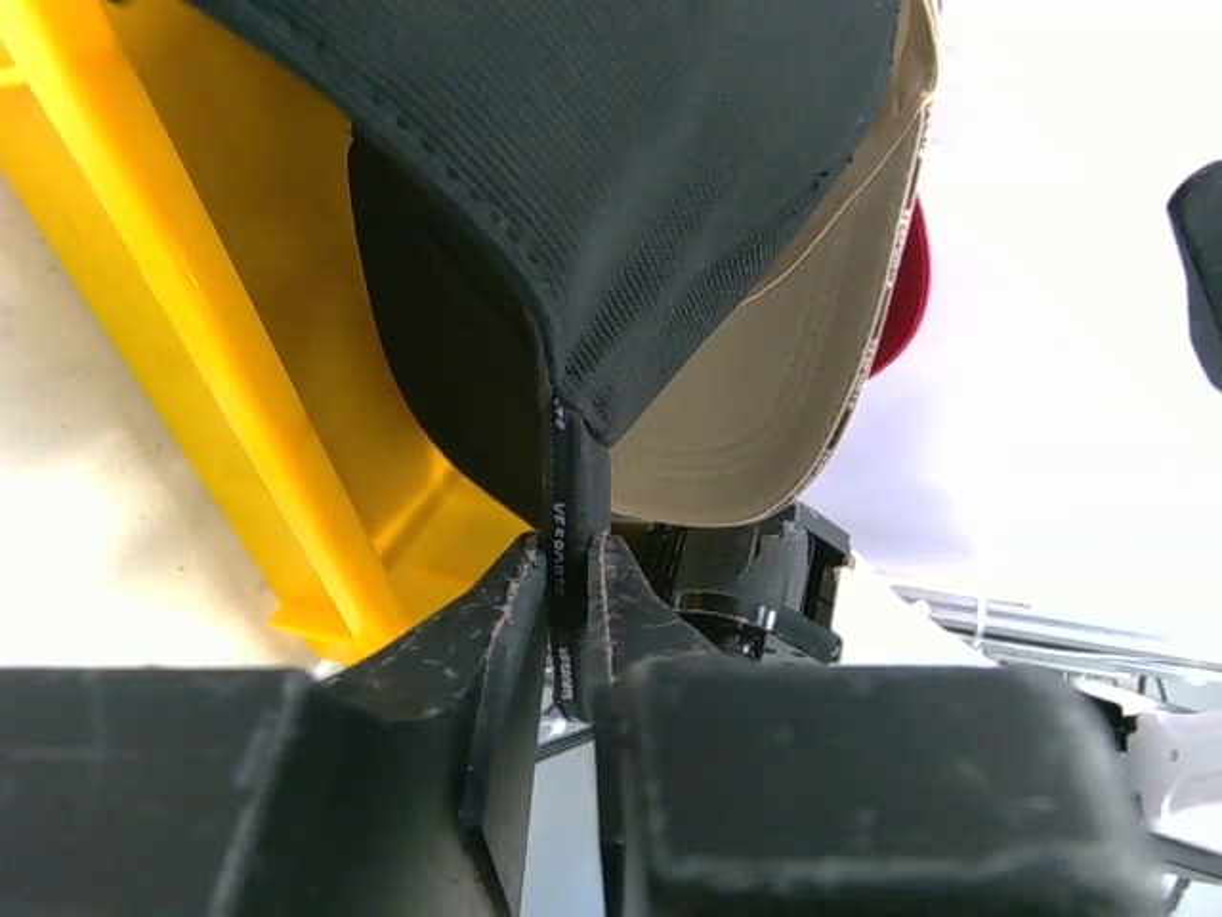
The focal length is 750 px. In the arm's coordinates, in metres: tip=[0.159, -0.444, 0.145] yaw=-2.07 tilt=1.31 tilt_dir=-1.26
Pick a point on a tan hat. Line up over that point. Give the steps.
Tan hat: pixel (745, 428)
Going straight down, the gripper lands at: (292, 524)
Gap right in the picture ≈ 0.118 m
Gap up in the picture ≈ 0.018 m
Picture right, in the arm's axes = (cos(yaw), sin(yaw)) = (cos(-2.07), sin(-2.07)) = (-0.479, -0.878)
Picture up, in the arm's axes = (-sin(yaw), cos(yaw)) = (0.878, -0.479)
Move = gap right × picture right + gap up × picture up = 0.118 × (-0.479, -0.878) + 0.018 × (0.878, -0.479) = (-0.041, -0.112) m
Goal = tip + move = (0.159, -0.444) + (-0.041, -0.112) = (0.118, -0.556) m
Distance to move = √((-0.041)² + (-0.112)²) = 0.119 m
Already lined up (within 0.02 m)? 0.119 ≥ 0.02, so no
